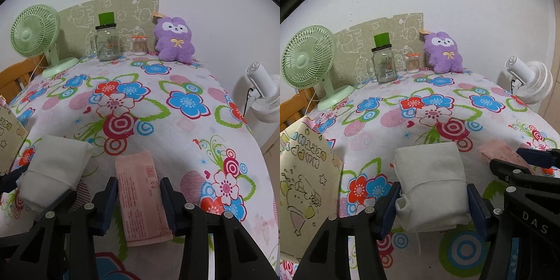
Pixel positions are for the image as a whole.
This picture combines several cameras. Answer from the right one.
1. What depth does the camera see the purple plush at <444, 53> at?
Roughly 41.0 cm
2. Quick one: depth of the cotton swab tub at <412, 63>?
Roughly 46.2 cm
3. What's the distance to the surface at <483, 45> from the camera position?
Roughly 50.2 cm
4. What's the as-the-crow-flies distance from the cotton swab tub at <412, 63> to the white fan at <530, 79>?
Roughly 59.1 cm
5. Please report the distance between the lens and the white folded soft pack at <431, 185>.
Roughly 9.8 cm
